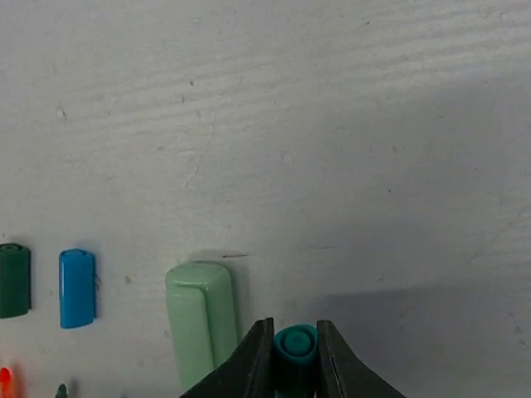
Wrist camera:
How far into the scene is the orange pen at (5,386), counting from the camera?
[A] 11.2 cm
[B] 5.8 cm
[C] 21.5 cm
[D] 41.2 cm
C
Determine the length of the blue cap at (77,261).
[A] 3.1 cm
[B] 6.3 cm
A
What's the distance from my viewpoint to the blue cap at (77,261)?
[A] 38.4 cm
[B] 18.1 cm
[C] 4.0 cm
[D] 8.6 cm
B
